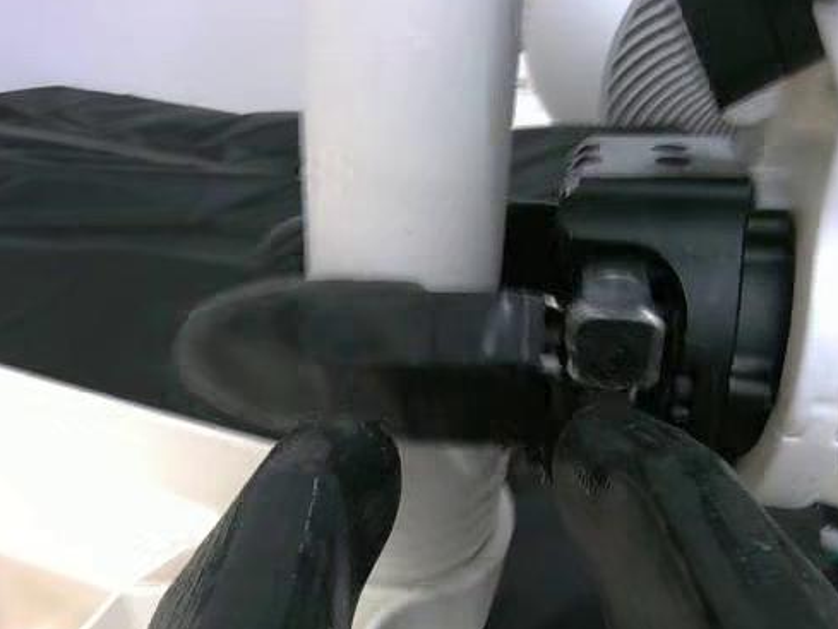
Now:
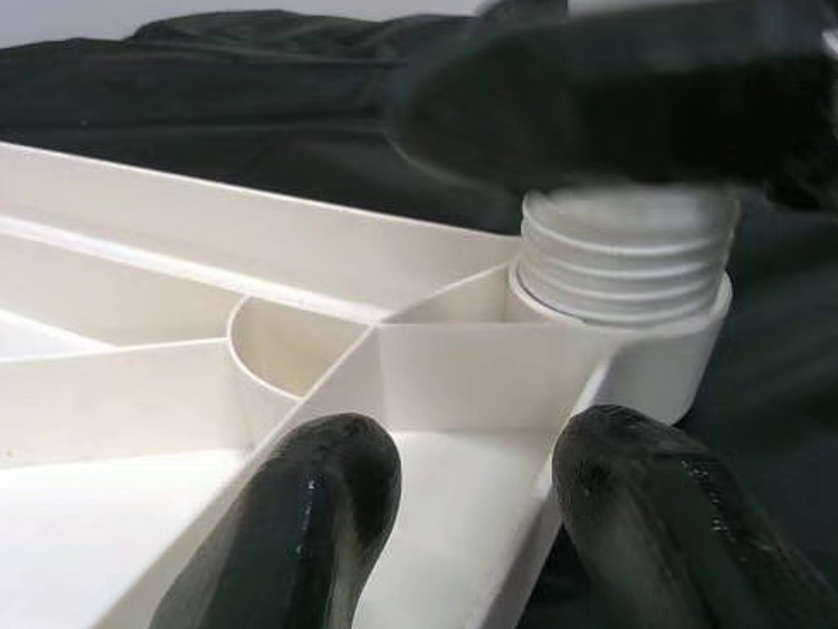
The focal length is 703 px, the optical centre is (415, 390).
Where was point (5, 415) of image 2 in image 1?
out of view
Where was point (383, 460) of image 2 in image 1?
on the gripper
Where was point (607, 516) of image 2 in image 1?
on the gripper
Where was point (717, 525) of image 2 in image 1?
on the gripper
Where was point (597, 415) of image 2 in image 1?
on the gripper
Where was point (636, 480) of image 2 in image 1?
on the gripper
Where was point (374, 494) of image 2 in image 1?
on the gripper
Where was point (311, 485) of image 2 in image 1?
on the gripper
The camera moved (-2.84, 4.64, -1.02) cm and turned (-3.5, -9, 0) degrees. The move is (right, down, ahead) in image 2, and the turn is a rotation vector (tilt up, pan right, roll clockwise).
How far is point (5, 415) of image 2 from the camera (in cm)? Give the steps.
Match in image 1: out of view, so can't triangulate
Estimated depth ≈ 17.5 cm
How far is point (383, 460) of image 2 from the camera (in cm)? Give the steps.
Match in image 1: it moves with the camera, so can't triangulate
Estimated depth ≈ 9.4 cm
